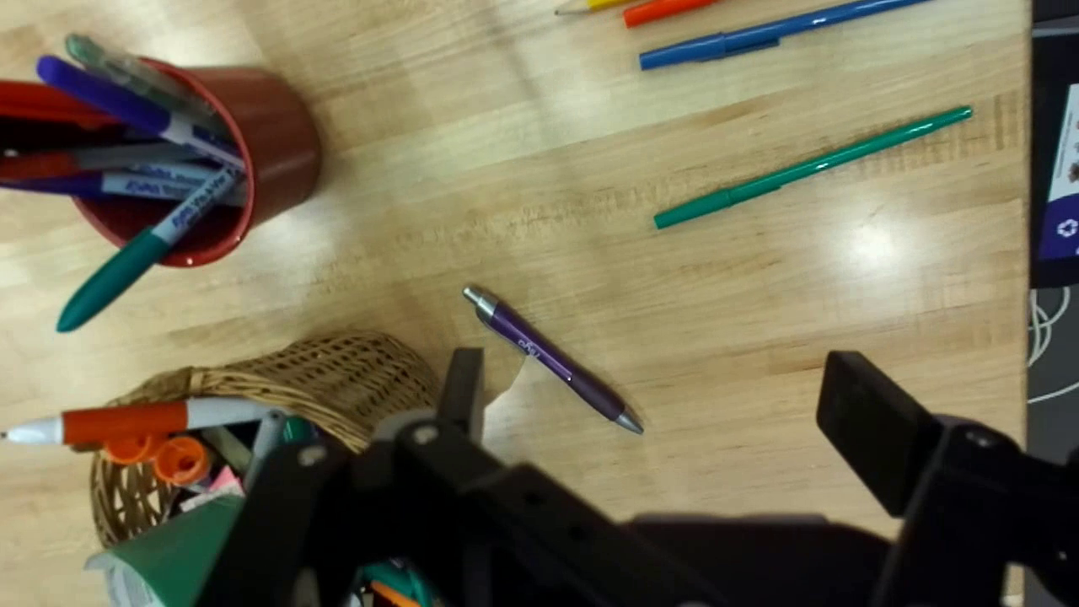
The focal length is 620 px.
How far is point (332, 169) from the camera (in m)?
0.34
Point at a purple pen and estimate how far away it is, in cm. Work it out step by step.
Pixel: (553, 359)
Edges: (463, 288), (643, 432)
Apparent size = √((643 − 463)² + (432 − 288)²) = 231 px
Physical size ≈ 13.7 cm
Distance from the camera = focal length × physical size ÷ apparent size = 620 × 13.7 ÷ 231 = 36.8 cm
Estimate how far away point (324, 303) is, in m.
0.38
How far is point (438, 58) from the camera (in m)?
0.32
